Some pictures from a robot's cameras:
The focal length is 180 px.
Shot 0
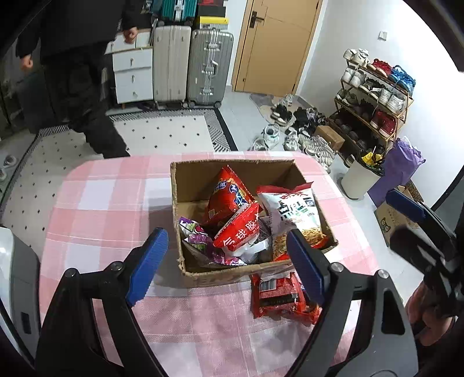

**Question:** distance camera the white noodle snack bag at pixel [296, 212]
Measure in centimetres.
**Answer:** 23.0 centimetres

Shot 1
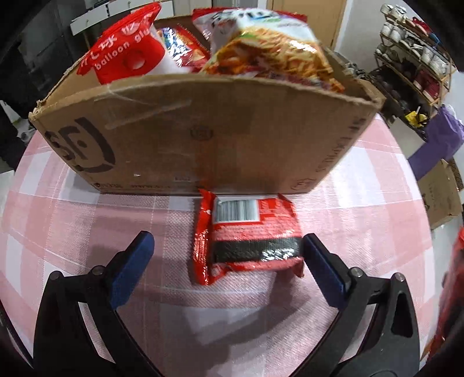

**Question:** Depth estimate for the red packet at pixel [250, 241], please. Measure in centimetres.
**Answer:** 12.2 centimetres

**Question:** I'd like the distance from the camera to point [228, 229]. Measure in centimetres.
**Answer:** 12.8 centimetres

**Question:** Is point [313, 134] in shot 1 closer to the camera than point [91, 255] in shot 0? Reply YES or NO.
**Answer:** YES

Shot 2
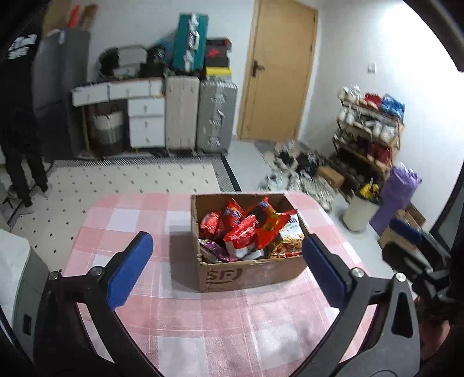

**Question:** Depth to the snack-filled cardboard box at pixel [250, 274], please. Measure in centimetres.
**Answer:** 30.8 centimetres

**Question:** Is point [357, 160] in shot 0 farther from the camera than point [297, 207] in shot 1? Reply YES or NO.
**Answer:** YES

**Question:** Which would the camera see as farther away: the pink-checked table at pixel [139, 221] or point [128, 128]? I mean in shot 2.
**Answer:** point [128, 128]

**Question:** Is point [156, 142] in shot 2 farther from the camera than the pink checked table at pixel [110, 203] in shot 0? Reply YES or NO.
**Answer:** YES

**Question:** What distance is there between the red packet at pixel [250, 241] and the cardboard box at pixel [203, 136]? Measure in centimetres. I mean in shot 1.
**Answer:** 7.7 centimetres

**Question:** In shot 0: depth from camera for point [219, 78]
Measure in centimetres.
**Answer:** 160.1 centimetres

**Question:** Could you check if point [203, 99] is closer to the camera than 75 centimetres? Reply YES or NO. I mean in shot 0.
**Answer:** NO

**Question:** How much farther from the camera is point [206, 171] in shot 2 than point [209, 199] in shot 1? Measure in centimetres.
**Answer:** 174.4 centimetres

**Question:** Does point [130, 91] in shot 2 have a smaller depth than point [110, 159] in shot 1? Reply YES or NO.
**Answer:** NO

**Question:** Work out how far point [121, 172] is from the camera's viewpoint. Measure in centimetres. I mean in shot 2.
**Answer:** 169.9 centimetres

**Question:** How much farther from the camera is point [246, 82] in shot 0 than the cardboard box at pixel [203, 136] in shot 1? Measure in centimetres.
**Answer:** 221.4 centimetres

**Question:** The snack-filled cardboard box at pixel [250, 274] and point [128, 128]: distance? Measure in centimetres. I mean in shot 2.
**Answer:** 207.9 centimetres

